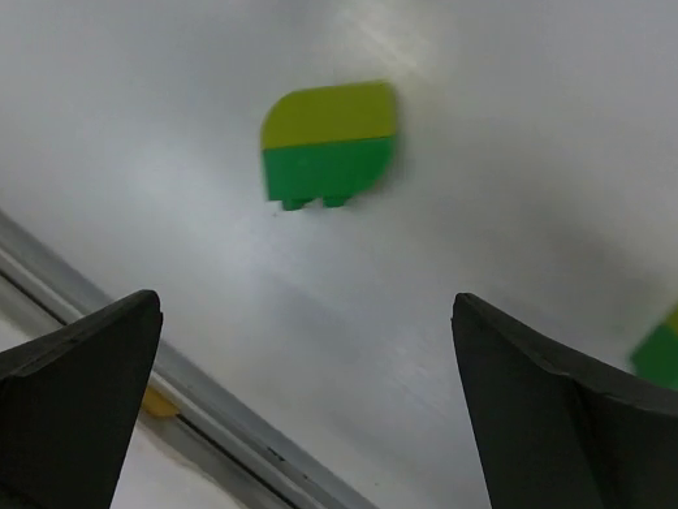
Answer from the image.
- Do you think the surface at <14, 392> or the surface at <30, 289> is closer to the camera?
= surface at <14, 392>
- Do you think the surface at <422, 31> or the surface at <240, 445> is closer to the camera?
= surface at <422, 31>
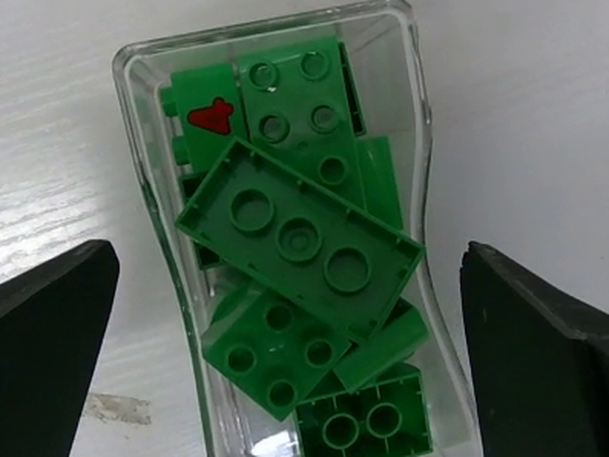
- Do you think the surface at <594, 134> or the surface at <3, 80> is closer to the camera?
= surface at <3, 80>
